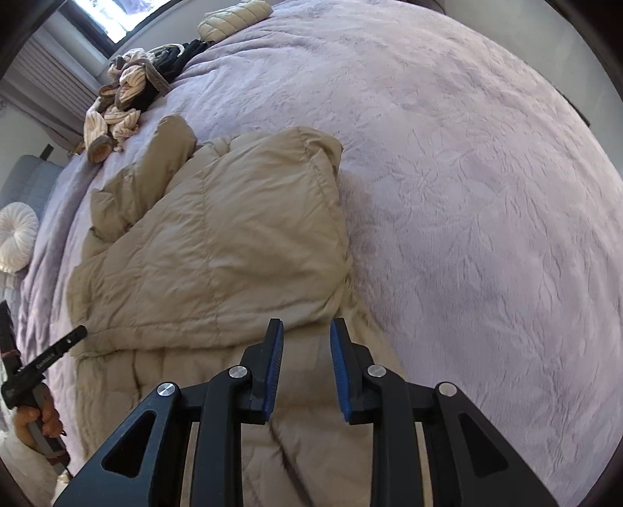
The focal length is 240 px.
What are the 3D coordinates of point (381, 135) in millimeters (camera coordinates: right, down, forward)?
(73, -124, 200)

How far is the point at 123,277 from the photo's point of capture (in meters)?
0.205

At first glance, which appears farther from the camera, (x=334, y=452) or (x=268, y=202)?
(x=268, y=202)

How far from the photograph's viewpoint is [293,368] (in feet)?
0.465

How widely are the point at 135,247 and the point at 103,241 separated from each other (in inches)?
6.07

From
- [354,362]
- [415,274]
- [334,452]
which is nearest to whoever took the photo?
[354,362]

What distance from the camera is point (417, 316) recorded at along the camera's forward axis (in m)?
0.152

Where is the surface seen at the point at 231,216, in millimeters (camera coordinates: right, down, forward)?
(-56, -36, 174)

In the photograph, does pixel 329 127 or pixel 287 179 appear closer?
pixel 287 179

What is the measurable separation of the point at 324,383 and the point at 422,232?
0.129 m

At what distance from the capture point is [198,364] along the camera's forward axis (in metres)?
0.163

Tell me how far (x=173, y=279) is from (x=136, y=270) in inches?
2.58

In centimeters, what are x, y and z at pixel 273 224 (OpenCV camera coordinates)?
(-2.2, -2.8, 16.4)

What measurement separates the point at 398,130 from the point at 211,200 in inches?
7.36

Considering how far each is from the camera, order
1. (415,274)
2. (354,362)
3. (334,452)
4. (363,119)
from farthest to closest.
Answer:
(363,119)
(415,274)
(334,452)
(354,362)

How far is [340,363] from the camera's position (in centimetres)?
8.9

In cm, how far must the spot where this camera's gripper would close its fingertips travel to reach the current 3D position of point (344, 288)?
4.3

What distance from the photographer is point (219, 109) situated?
1.040 feet

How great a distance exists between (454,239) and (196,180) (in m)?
0.238

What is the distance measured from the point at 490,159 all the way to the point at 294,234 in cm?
19.1

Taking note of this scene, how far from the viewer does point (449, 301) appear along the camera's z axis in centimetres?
14.6

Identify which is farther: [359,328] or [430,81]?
[430,81]

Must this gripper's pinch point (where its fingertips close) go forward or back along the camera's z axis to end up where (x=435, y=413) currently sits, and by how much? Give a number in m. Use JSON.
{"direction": "back", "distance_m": 0.070}

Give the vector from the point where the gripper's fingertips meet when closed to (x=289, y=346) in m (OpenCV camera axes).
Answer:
(-0.011, 0.015, 0.017)

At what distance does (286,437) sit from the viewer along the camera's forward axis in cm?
13.1

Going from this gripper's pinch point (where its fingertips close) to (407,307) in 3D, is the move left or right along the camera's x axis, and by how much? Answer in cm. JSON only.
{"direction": "right", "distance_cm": 7.0}

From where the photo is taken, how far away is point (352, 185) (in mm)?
197
